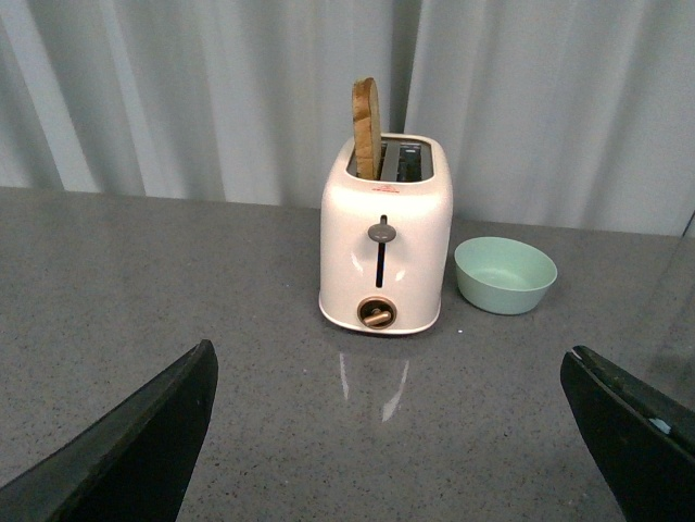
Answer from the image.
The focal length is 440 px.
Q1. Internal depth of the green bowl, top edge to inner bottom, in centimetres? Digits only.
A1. 4.1

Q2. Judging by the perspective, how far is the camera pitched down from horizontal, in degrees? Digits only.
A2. 31

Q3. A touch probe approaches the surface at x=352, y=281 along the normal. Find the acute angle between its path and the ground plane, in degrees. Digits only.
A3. 1

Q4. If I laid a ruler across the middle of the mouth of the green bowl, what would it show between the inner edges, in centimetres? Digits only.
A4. 11.2

